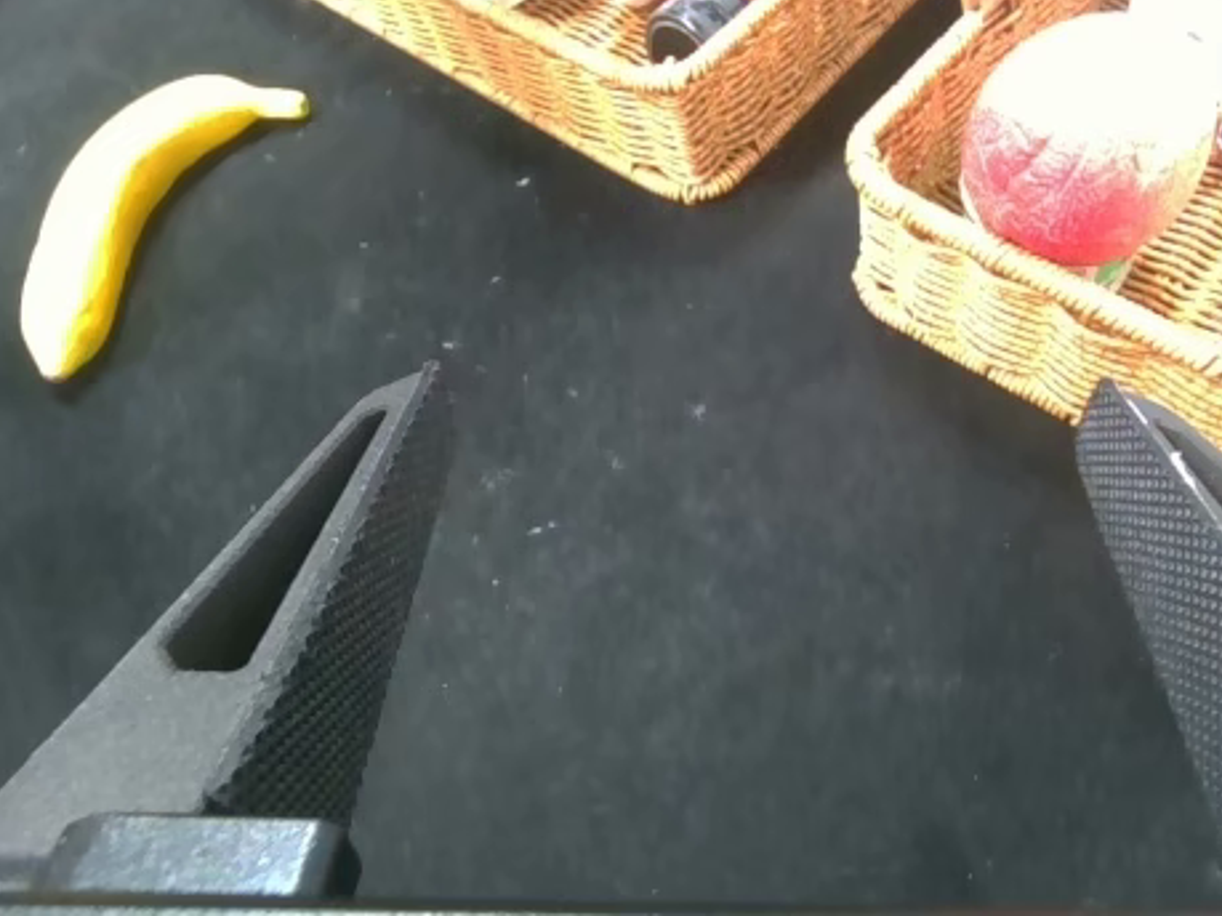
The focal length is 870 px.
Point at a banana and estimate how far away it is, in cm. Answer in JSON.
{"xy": [201, 107], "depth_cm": 44.3}
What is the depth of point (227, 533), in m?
0.344
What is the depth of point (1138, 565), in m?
0.103
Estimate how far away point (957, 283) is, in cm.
28.2
